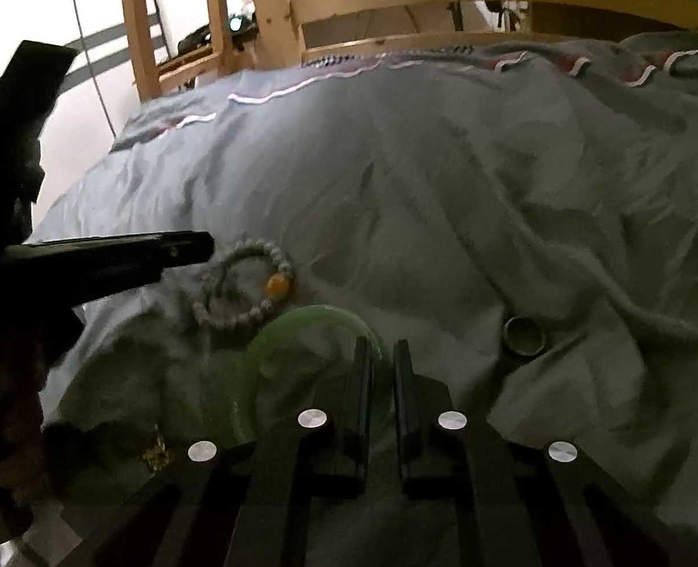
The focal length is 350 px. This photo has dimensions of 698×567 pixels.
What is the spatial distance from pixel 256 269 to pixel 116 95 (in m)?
2.467

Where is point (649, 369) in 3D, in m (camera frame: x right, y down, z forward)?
(0.113, 0.035, 0.096)

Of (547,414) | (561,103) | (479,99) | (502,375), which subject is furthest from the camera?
(479,99)

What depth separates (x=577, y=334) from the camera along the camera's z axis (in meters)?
0.123

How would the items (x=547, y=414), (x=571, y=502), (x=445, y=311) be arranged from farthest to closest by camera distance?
(x=445, y=311) > (x=547, y=414) > (x=571, y=502)

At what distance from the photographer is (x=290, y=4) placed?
24.95 inches

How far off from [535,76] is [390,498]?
34.8 centimetres

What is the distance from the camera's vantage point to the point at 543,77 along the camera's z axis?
0.247 metres

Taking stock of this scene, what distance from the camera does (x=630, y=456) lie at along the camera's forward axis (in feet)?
0.258

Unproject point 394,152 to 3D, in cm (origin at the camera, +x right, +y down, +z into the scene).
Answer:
(3.3, -9.8, 25.3)

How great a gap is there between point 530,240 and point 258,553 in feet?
0.558

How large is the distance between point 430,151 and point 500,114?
0.071 m

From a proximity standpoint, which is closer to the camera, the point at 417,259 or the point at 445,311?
the point at 445,311

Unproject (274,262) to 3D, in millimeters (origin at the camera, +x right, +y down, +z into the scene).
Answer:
(-45, -12, 209)

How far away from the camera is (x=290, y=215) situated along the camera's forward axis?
0.765 ft

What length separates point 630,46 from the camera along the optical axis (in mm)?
272

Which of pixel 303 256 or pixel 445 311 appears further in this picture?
pixel 303 256

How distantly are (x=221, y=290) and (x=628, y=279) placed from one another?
0.221 m

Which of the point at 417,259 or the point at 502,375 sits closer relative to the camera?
the point at 502,375

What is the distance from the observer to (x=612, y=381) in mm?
96

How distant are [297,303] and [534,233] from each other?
0.130 metres

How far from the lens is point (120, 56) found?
1656 mm

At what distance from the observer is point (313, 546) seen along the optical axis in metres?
0.102
